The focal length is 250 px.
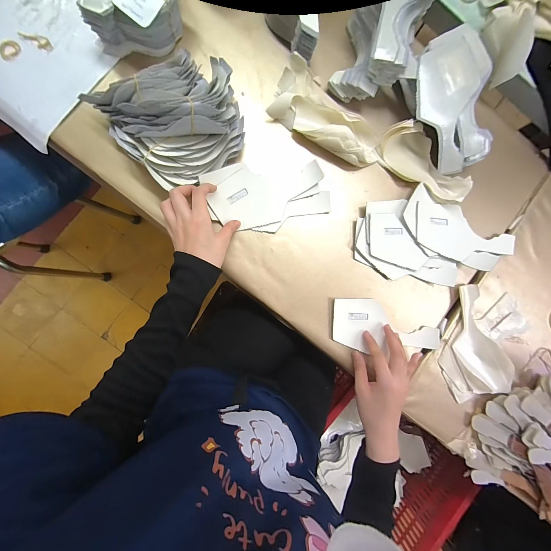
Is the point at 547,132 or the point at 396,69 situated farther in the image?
the point at 547,132

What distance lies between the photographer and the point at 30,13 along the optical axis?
1.129 ft

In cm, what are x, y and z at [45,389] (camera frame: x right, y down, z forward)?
(-94.2, 46.5, 101.3)

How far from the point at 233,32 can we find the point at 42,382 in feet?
4.463

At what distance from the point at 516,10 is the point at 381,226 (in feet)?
1.233

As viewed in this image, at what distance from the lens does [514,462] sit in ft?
1.333

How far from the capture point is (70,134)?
1.176 ft

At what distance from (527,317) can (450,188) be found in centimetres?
26.4

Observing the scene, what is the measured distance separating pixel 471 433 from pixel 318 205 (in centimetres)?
46.0

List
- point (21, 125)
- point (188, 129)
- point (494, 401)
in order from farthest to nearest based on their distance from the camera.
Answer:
point (494, 401) → point (21, 125) → point (188, 129)

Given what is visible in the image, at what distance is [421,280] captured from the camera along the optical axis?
1.369ft

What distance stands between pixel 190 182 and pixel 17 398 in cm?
128.8

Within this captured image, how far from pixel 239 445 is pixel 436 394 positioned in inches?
13.77

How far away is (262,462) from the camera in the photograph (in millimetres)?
278

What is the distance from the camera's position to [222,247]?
34.1 cm

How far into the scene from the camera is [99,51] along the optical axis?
36.0 centimetres

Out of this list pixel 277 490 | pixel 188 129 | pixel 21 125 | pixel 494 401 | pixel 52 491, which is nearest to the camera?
pixel 52 491

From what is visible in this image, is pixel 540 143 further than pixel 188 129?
Yes

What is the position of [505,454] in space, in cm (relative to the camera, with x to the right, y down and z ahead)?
(37.3, 28.9, 40.5)

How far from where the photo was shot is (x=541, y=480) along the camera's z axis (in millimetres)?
399

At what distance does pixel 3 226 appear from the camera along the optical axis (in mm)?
484

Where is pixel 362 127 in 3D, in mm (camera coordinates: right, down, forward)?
(140, -238, 389)

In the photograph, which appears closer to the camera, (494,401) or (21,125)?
(21,125)
